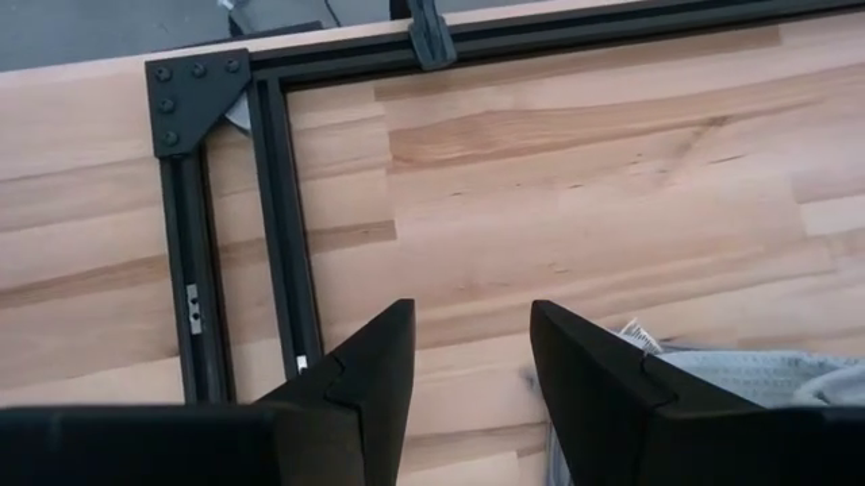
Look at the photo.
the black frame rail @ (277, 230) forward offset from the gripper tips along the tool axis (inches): 5.6
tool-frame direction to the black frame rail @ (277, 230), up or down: down
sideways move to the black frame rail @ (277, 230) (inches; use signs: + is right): -4.0
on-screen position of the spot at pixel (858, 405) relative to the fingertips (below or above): below
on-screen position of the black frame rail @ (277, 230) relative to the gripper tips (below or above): above
